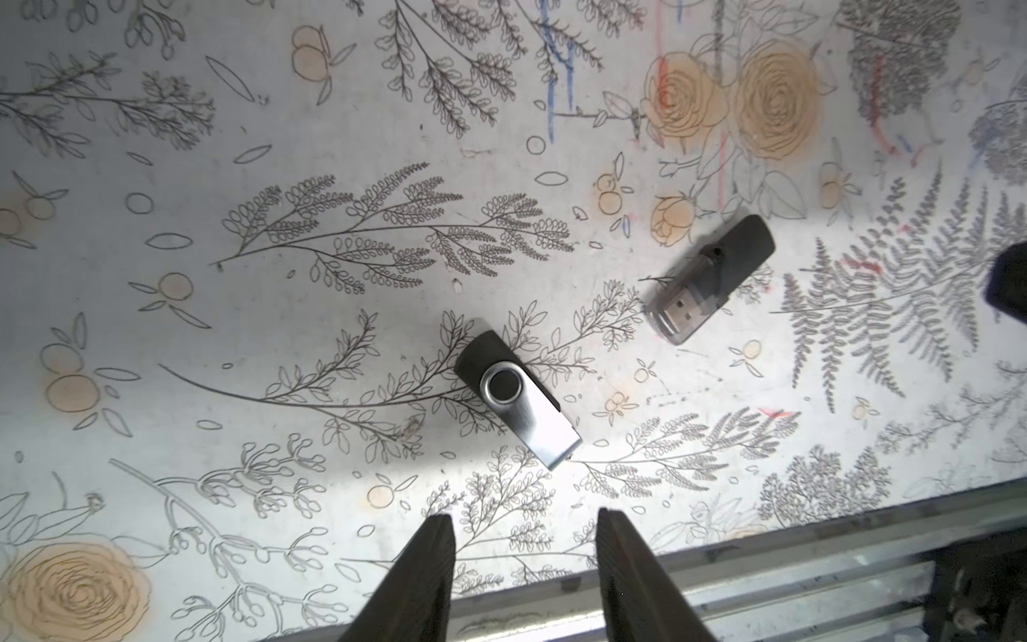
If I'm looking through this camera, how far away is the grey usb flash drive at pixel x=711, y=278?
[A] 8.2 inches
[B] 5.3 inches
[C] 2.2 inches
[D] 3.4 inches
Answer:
B
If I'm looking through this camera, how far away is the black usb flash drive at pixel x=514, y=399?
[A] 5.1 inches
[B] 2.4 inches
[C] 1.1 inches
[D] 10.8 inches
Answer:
A
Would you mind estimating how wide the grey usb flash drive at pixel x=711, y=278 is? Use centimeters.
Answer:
1.8 centimeters
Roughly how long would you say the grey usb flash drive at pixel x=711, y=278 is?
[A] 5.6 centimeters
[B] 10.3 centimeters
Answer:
A
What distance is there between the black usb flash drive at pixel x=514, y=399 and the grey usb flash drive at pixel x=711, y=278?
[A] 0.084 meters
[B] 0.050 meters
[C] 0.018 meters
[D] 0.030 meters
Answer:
A
